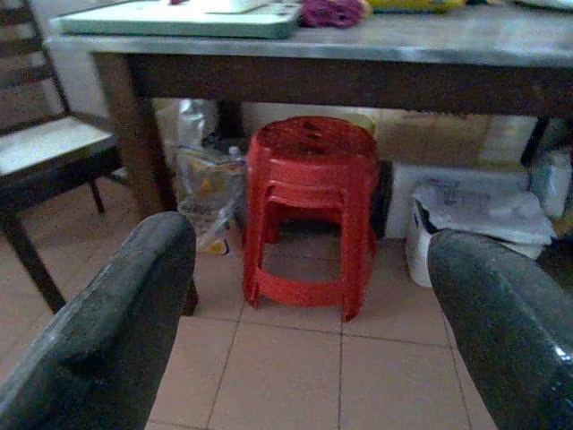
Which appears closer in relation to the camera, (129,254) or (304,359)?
(129,254)

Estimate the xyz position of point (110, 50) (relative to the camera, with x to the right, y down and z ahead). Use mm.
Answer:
(-276, -249, 559)

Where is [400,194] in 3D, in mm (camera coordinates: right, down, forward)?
(349, -59, 1167)

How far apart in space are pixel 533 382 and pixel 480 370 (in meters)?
0.017

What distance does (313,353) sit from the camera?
3.078ft

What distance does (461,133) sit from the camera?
1060 mm

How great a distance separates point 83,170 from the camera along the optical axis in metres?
0.885

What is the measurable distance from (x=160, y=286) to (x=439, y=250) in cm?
7.0

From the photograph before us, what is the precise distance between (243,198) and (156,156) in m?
0.419

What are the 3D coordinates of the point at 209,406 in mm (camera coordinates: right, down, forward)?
(-187, 445, 840)

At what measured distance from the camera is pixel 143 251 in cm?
7.7

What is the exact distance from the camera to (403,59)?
503 millimetres

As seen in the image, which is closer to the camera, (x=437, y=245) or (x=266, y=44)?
(x=437, y=245)

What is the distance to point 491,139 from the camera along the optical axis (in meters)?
1.087

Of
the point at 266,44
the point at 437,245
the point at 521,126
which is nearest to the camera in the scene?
the point at 437,245

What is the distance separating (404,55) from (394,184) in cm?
68.3

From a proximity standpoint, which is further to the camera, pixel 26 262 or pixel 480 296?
pixel 26 262

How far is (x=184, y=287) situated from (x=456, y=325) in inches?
2.70

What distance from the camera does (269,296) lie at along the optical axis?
978 millimetres

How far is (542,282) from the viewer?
6.9 cm

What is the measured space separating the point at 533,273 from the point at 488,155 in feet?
3.949

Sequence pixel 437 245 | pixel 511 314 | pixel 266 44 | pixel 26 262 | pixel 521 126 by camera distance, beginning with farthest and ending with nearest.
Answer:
1. pixel 521 126
2. pixel 26 262
3. pixel 266 44
4. pixel 437 245
5. pixel 511 314

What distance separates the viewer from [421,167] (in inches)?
43.93
